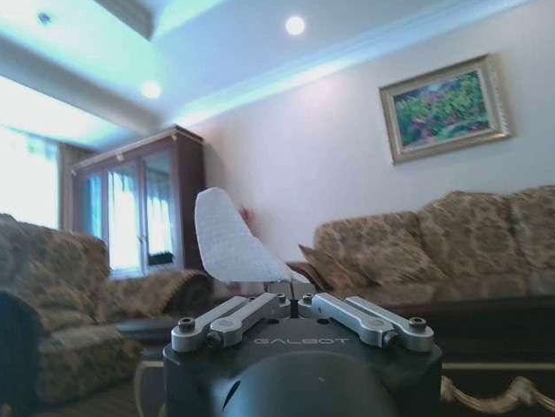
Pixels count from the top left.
Let me know the depth of the spot at pixel (437, 219).

Roughly 2.26 m

Looking at this photo, is the spot at pixel (212, 19) farther from the camera than the spot at pixel (103, 380)?

Yes

Tell me the distance from the viewpoint to the spot at pixel (11, 71).

Roughly 2.64 m

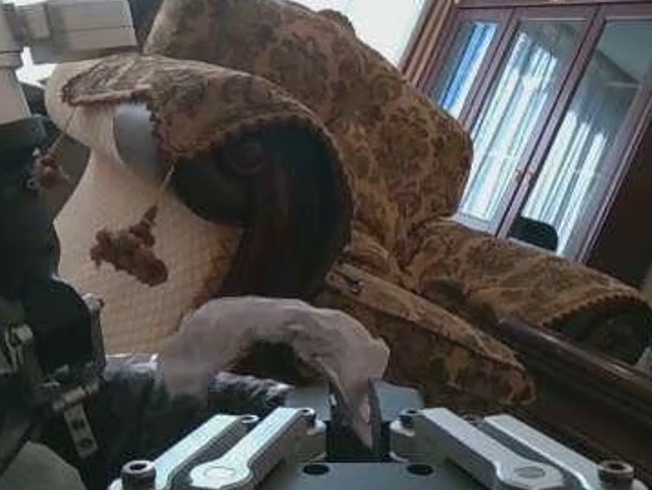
Let me know the depth of the spot at pixel (572, 235).

Roughly 2.88 m

Looking at this photo, is the spot at pixel (152, 339) farther from the camera than the spot at pixel (583, 15)?

No

Tell me the distance from the viewpoint to the spot at pixel (339, 201).

Roughly 1.06 m

